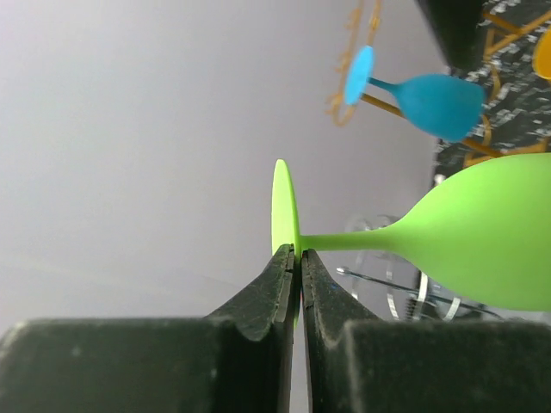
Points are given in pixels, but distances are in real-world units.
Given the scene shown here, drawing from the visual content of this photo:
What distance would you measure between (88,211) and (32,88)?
0.732 feet

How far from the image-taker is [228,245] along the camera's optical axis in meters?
0.699

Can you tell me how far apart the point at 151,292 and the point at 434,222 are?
58.9 cm

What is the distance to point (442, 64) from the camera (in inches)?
34.65

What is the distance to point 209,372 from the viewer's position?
1.27 inches

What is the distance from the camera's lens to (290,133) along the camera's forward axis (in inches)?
29.81

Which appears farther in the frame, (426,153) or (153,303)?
(426,153)

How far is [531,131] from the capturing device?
590mm

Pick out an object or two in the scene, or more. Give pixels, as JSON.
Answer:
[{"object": "lime-green plastic wine glass", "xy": [540, 232]}]

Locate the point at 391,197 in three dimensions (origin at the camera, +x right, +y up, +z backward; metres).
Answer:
(0.253, 0.020, -0.796)

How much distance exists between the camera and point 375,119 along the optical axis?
813 mm

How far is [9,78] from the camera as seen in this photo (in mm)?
638

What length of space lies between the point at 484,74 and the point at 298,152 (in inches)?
16.70

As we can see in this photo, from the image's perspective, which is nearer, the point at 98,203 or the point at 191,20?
the point at 98,203

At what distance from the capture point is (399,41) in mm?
856

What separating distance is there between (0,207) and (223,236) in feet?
1.159

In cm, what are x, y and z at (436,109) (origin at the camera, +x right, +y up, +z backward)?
(21.1, 12.6, -47.0)

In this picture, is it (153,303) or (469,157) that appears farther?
(469,157)
